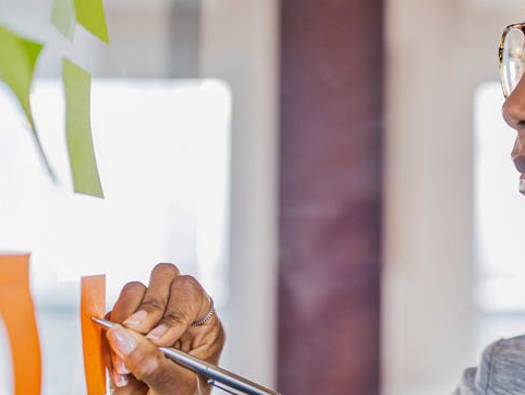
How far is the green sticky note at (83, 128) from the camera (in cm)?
75.3
